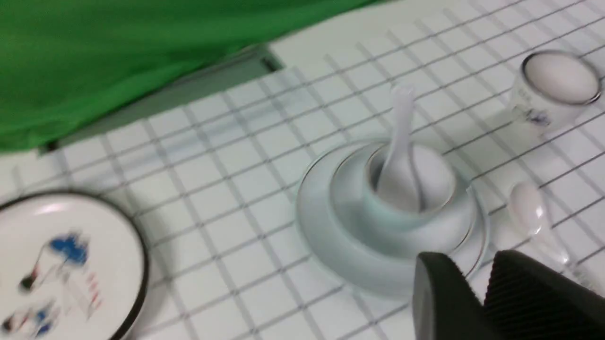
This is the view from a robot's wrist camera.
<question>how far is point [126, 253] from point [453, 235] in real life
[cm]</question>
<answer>Approximately 29.1 cm.</answer>
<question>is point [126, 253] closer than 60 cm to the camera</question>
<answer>Yes.</answer>
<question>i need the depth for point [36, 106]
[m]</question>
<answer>Approximately 0.455 m.</answer>
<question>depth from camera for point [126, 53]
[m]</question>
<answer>Approximately 0.464 m.</answer>
